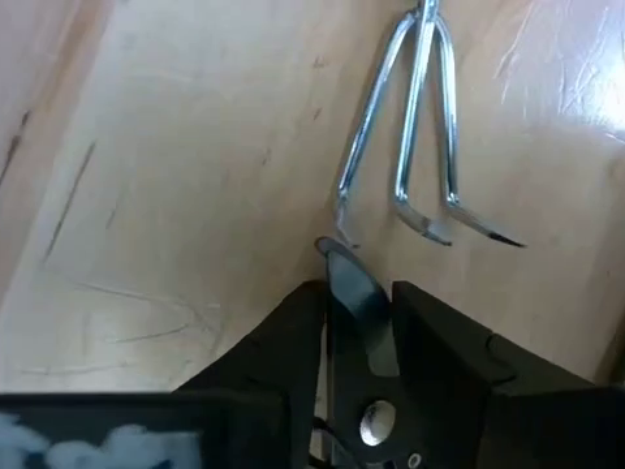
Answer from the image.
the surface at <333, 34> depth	93 mm.
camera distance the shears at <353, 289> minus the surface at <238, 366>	36 mm.
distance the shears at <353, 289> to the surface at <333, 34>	58 mm.
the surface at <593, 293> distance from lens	134 mm.
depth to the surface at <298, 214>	100 mm.
